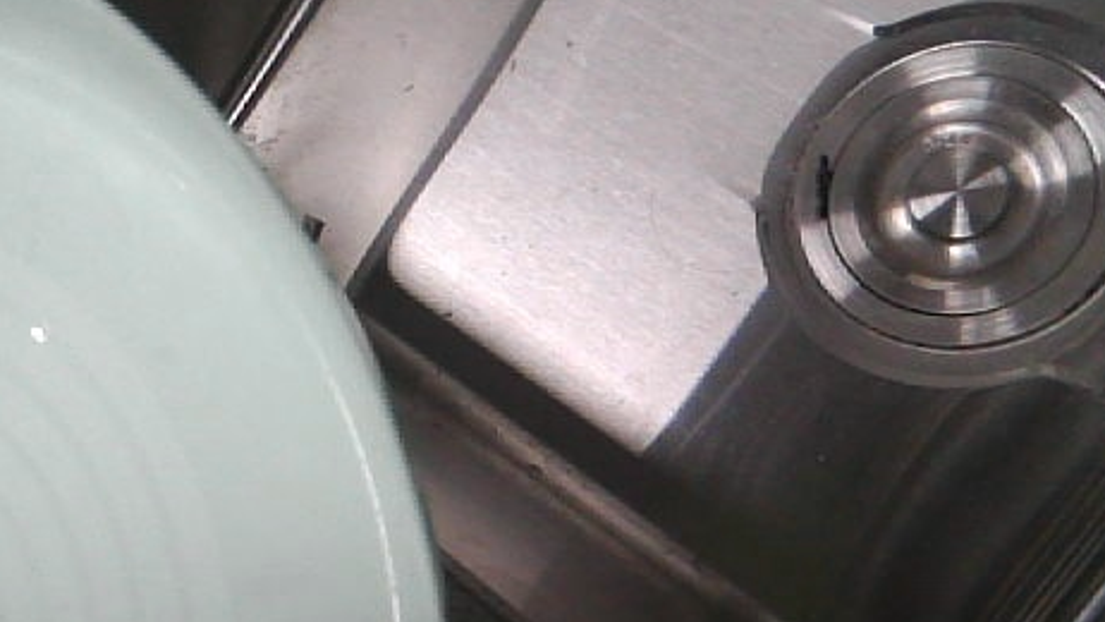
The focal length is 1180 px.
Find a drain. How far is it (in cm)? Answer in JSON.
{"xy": [965, 187], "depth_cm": 43.3}
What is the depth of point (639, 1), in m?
0.47
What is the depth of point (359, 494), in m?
0.13
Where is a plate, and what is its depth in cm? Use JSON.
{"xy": [56, 529], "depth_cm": 14.1}
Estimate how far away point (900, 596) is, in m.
0.42
